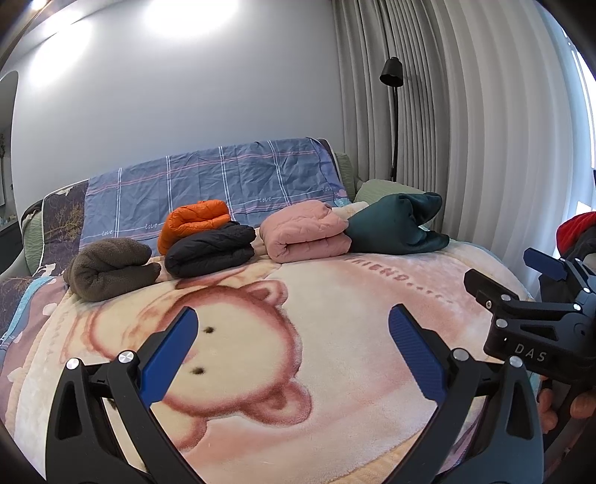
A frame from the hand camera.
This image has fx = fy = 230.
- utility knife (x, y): utility knife not visible
- pig-print blanket position in the image: x=335, y=335
- pixel of the blue plaid sheet: x=224, y=182
- est. distance the spot at pixel x=406, y=107 to the spot at pixel x=425, y=350: 138.4 cm
- distance camera to the black floor lamp: 83.4 cm
- farther one between the spot at pixel x=488, y=217 and the spot at pixel x=185, y=304: the spot at pixel x=488, y=217
